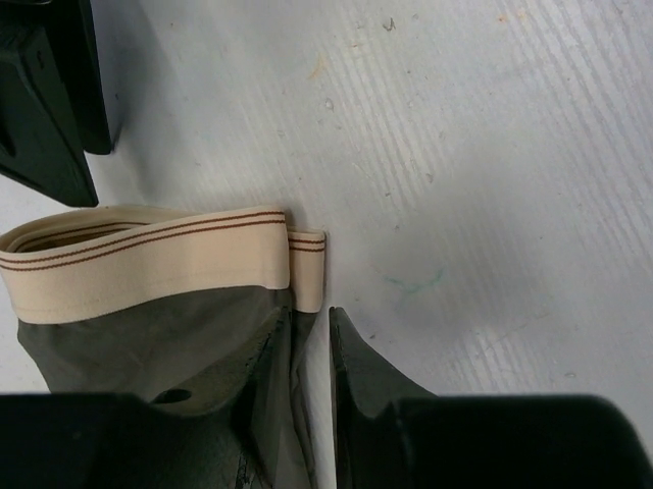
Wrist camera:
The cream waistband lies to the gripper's left.
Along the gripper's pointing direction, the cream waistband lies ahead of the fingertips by 20 mm.
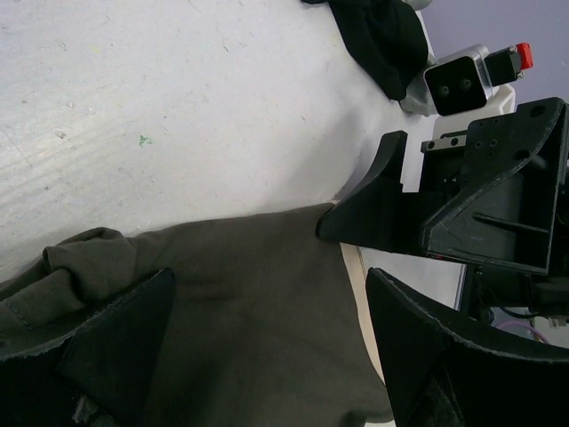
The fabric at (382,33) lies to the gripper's right.
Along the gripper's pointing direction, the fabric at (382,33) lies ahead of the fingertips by 287 mm.
